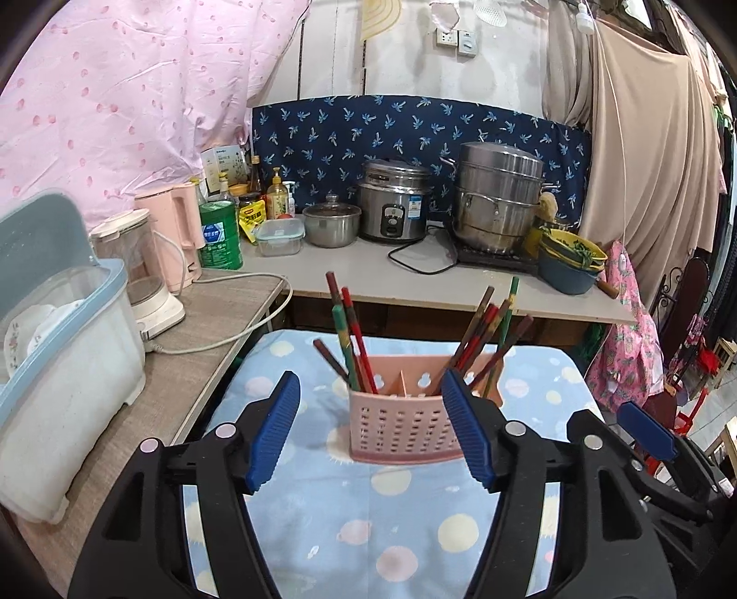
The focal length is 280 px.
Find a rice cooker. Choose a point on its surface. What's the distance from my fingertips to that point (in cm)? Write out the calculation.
Where the fingertips would meet: pixel (368, 372), depth ≈ 13.1 cm
Rice cooker: pixel (396, 203), depth ≈ 82.8 cm
Ahead = object depth - fingertip depth = 82.8 - 13.1 = 69.7 cm
Right of the fingertips ≈ 8.3 cm
Down from the fingertips ≈ -32.4 cm
Distance = sqrt(ahead^2 + right^2 + down^2) = sqrt(69.7^2 + 8.3^2 + (-32.4)^2) = 77.3 cm
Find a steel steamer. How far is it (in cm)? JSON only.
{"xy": [497, 198], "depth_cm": 69.5}
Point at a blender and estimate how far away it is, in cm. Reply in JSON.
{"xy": [137, 276], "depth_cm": 46.8}
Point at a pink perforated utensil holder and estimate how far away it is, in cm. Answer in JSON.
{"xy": [404, 425], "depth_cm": 28.8}
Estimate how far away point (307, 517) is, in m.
0.261
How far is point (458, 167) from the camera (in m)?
0.759
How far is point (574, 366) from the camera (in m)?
0.485
